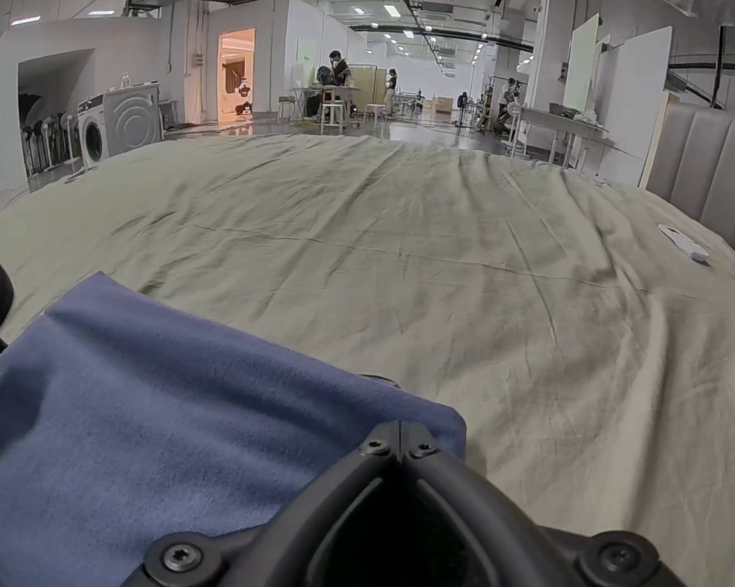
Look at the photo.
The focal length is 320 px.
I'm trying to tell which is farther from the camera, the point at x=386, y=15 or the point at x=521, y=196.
That's the point at x=386, y=15.
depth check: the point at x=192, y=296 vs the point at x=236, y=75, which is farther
the point at x=236, y=75
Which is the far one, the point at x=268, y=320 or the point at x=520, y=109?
Farther: the point at x=520, y=109
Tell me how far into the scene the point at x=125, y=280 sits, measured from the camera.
It's about 0.227 m away.
